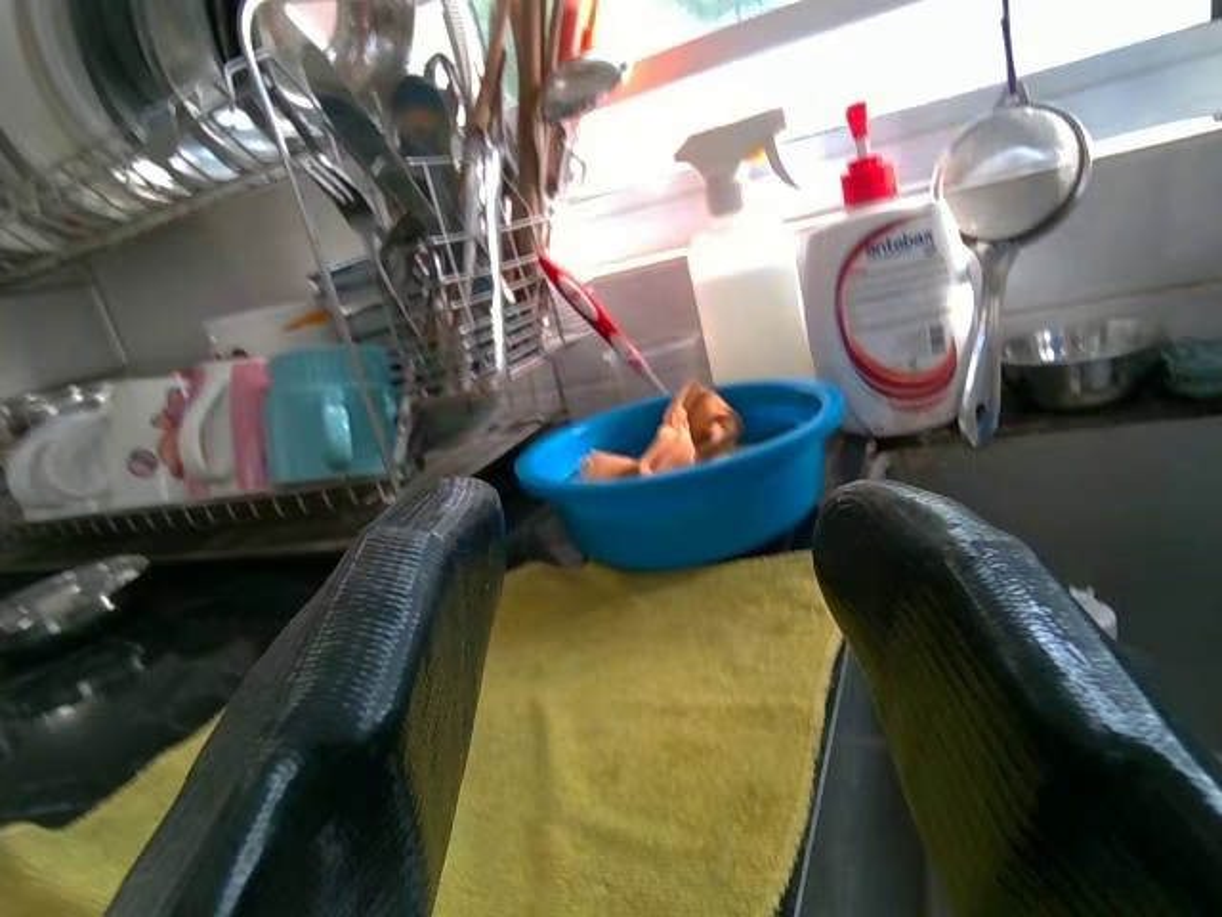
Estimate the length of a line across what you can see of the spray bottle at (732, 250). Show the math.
True size ~ 7.2 cm
Edge pixels: (689, 255), (795, 243)
Size in the image = sqrt((795 - 689)**2 + (255 - 243)**2) = 107 px
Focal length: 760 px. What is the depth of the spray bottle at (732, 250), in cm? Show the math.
Distance = focal length * true size / size in the image = 760 * 7.2 / 107 = 51.1 cm
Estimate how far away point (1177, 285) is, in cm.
43.5
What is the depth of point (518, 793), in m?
0.22
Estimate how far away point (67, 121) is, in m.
0.54
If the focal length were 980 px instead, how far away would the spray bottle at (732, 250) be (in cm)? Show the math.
Distance = focal length * true size / size in the image = 980 * 7.2 / 107 = 65.9 cm
